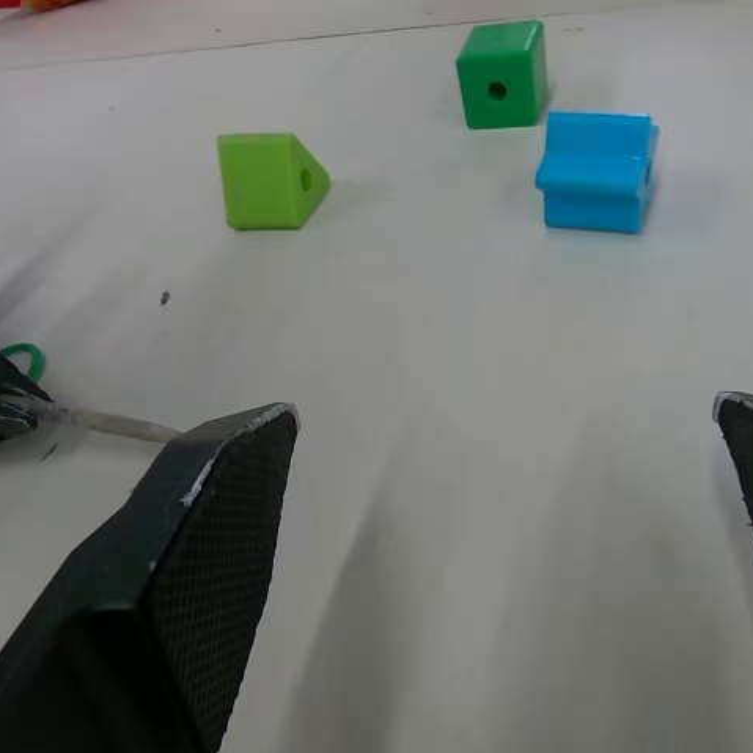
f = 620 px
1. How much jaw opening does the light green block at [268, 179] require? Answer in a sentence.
The real-world width of the light green block at [268, 179] is close to 3.9cm.
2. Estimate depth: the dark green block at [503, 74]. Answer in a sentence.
The dark green block at [503, 74] lies at roughly 22.8cm from the camera.
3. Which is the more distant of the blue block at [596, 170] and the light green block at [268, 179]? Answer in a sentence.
Of the blue block at [596, 170] and the light green block at [268, 179], the one farther from the camera is the light green block.
